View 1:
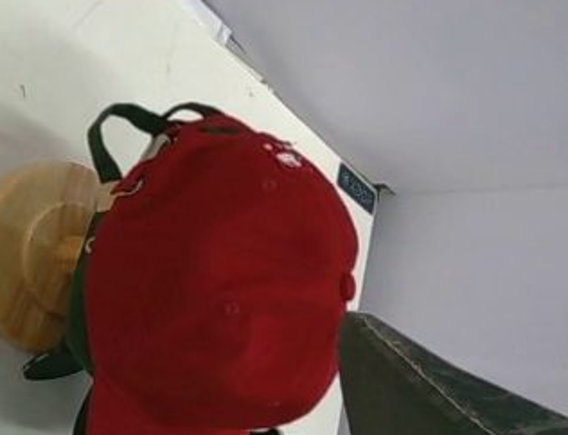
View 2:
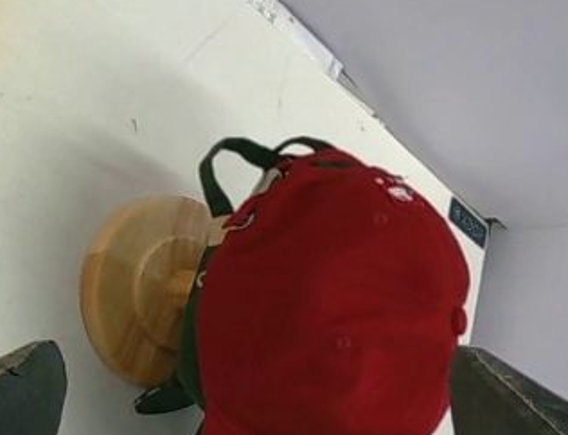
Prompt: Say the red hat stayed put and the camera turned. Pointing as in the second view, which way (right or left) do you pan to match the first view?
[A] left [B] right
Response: [B]

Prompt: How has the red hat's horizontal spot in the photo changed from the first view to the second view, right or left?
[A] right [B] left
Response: [A]

